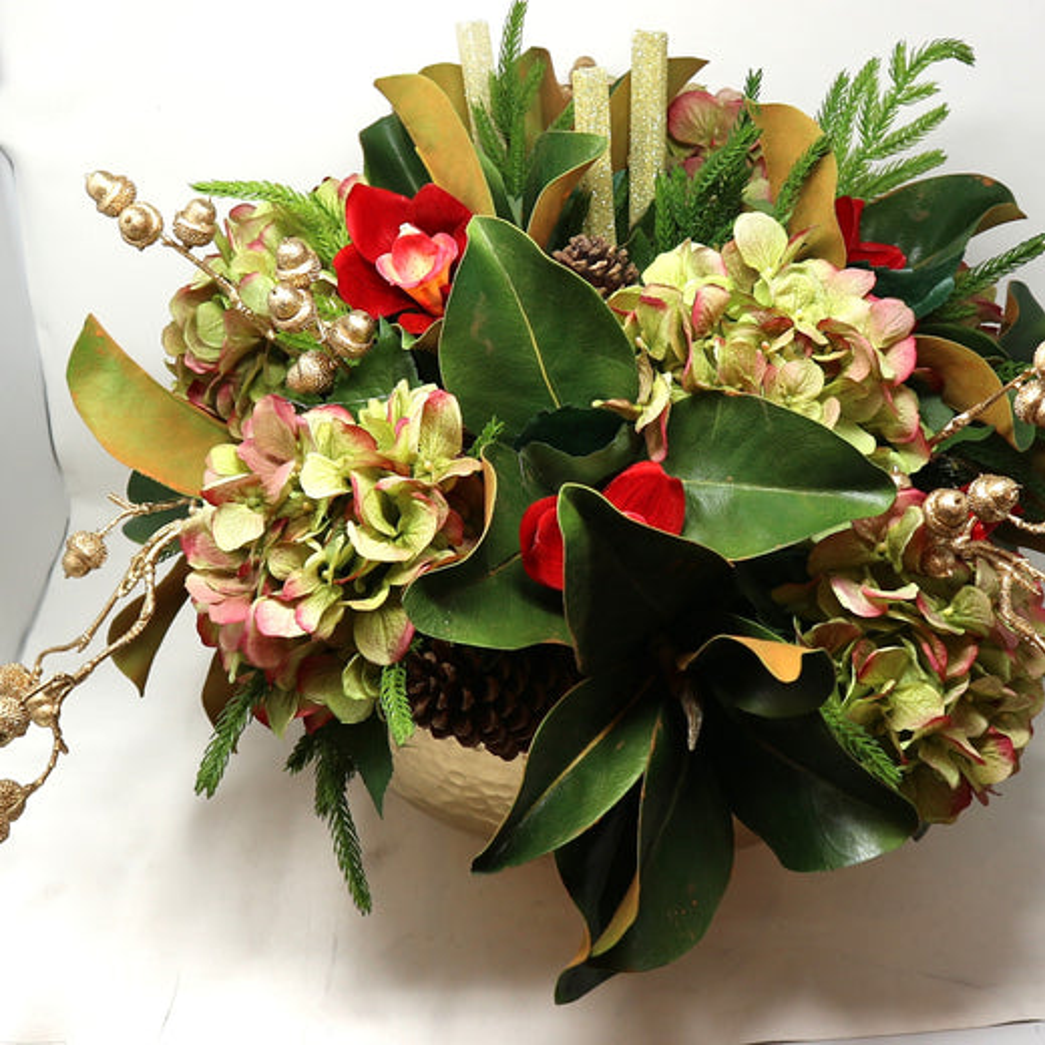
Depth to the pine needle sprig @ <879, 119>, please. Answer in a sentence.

The camera is separated from the pine needle sprig @ <879, 119> by 1250 mm.

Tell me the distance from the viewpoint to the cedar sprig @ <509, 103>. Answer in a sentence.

The camera's distance to the cedar sprig @ <509, 103> comes out to 1269 mm.

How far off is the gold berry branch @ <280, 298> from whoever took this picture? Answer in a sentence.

The gold berry branch @ <280, 298> sits 1126 mm from the camera.

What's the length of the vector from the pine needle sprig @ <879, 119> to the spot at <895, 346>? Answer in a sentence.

Between the pine needle sprig @ <879, 119> and the spot at <895, 346>, the distance is 179 mm.

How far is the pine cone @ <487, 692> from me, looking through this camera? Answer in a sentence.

Looking through the camera, the pine cone @ <487, 692> is about 1124 mm away.

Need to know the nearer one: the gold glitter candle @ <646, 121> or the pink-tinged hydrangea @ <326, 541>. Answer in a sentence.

The gold glitter candle @ <646, 121> and the pink-tinged hydrangea @ <326, 541> differ in depth, and the closer of them is the pink-tinged hydrangea.

